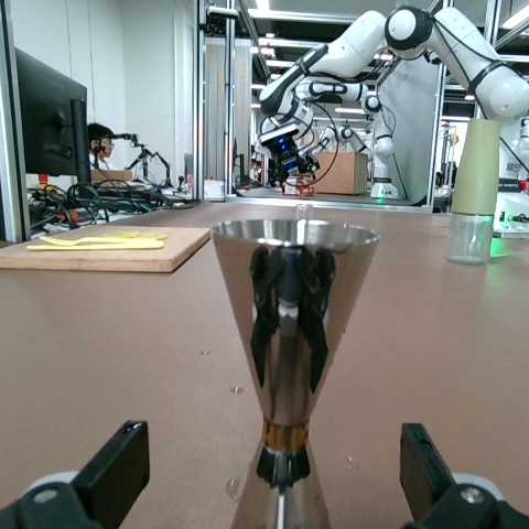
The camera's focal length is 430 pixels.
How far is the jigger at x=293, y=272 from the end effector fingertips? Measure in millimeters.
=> The gap is 85 mm.
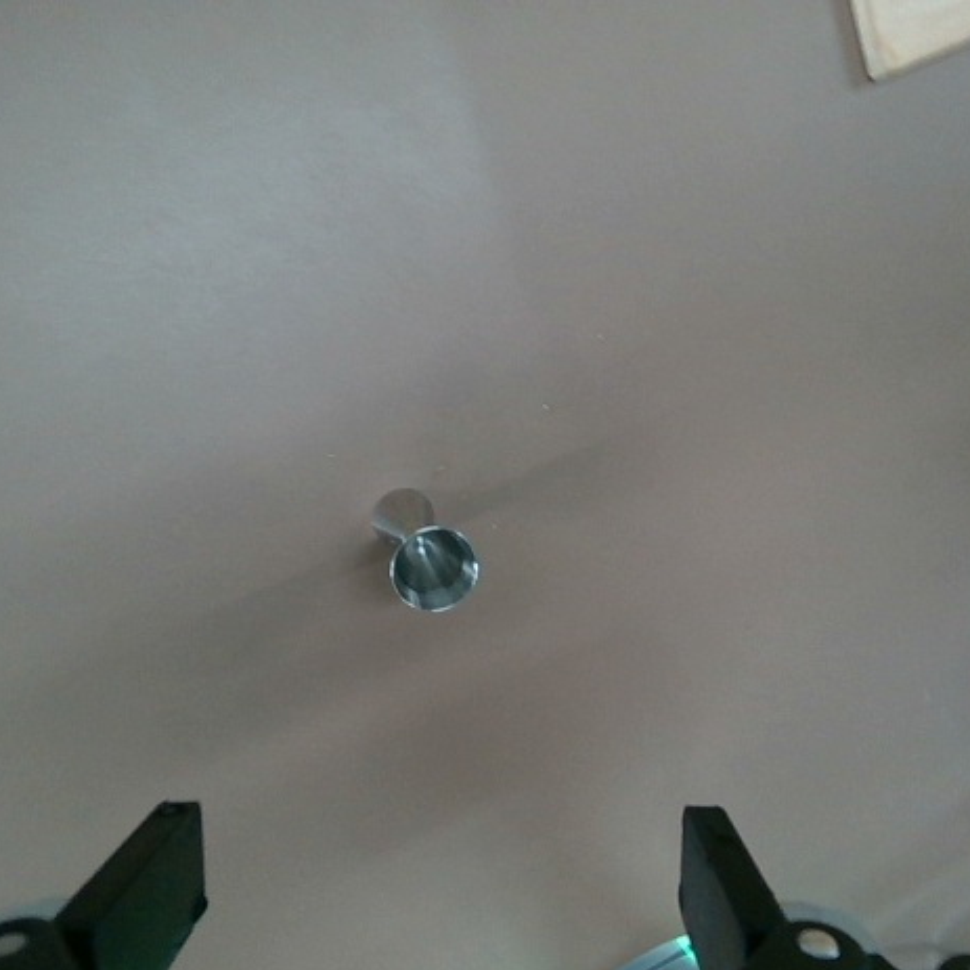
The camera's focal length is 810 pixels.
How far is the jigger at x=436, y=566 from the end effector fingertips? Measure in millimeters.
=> The gap is 357 mm.
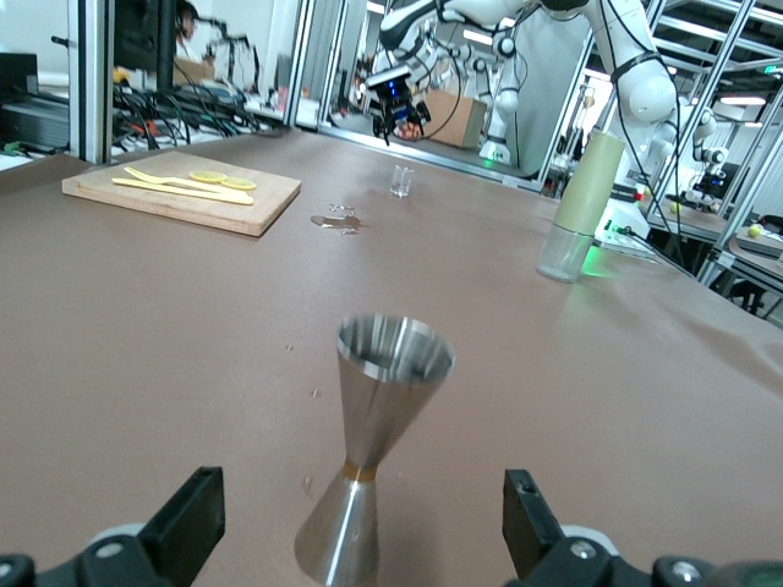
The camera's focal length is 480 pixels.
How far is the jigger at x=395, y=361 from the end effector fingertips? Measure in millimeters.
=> The gap is 49 mm.
